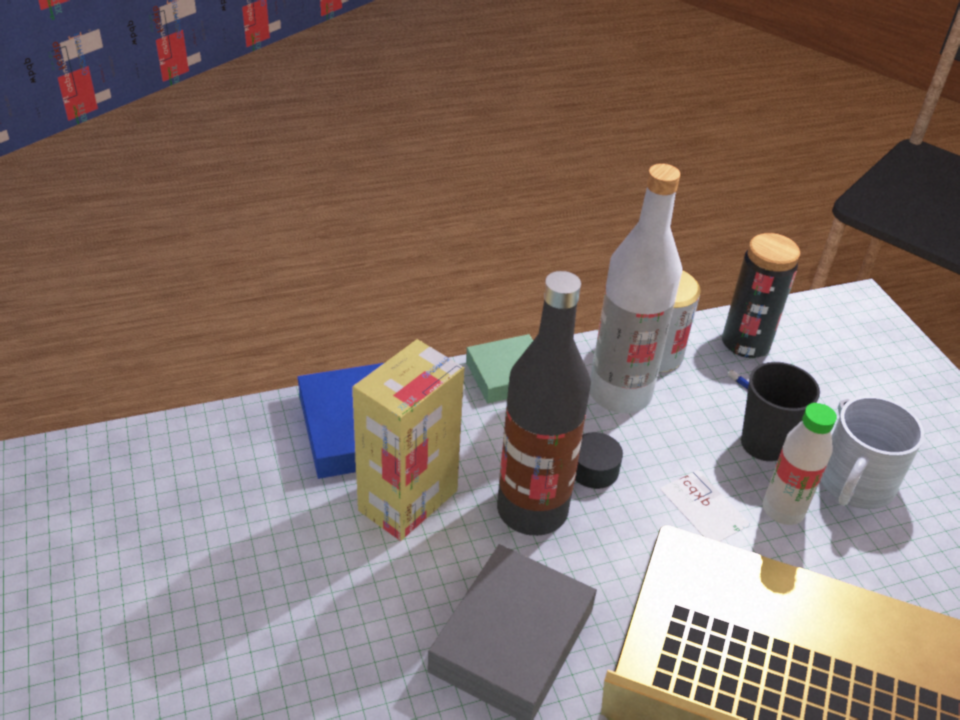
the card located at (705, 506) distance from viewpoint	110 centimetres
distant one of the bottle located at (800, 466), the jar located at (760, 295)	The jar
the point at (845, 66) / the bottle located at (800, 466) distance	311 centimetres
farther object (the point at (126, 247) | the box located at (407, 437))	The point at (126, 247)
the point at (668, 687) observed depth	92 centimetres
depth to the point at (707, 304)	269 centimetres
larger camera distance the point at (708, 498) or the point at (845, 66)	The point at (845, 66)
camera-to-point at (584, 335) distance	129 centimetres
